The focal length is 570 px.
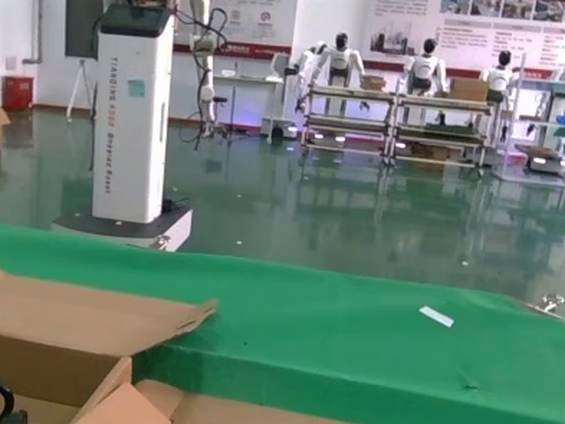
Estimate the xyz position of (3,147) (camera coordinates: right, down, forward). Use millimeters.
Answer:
(-2630, -613, 5095)

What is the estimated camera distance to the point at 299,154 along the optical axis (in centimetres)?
603.1

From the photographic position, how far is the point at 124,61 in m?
2.381

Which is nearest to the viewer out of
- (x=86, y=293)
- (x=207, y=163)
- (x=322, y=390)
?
(x=322, y=390)

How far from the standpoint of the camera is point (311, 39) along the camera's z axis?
21.317ft

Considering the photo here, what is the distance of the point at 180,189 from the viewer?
4383mm

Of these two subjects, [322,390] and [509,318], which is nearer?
[322,390]

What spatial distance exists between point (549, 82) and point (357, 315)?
625.6 centimetres

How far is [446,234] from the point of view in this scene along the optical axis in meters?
3.965

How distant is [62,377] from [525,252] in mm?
3814

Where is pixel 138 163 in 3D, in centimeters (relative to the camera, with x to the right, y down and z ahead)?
(-64.8, -22.0, 249.8)

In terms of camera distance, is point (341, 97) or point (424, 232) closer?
point (424, 232)

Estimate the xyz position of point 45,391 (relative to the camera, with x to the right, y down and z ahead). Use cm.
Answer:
(-19.2, 14.6, 43.5)

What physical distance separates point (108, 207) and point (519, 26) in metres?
5.437

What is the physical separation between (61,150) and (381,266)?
3425mm

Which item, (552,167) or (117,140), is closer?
(117,140)

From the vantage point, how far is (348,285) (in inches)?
29.22

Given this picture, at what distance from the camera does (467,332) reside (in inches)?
25.59

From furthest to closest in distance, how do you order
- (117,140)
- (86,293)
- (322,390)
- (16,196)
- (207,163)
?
(207,163), (16,196), (117,140), (86,293), (322,390)

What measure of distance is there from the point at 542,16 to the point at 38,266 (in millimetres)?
6746

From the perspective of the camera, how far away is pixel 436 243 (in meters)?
3.771

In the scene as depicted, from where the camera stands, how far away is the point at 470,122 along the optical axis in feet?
20.102

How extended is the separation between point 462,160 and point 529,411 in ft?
19.732
